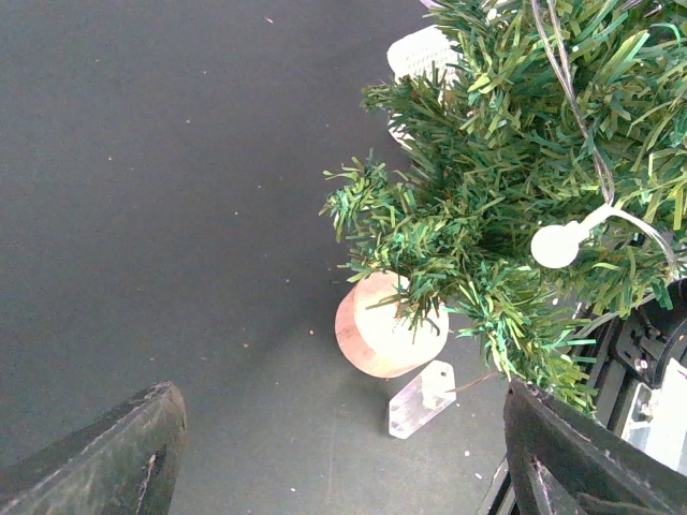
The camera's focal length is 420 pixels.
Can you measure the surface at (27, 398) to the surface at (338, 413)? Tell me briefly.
Straight line: 233 mm.

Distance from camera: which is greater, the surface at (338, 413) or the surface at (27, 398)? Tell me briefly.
Farther: the surface at (338, 413)

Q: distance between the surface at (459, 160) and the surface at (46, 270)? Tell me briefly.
They're about 329 mm apart.

